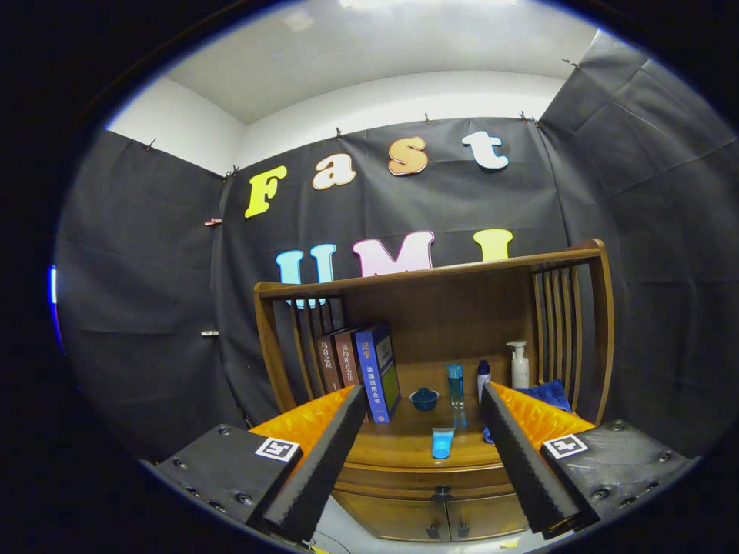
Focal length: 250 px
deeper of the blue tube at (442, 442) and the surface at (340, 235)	surface at (340, 235)
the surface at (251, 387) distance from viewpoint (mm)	1196
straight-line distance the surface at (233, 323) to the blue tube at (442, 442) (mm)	1235
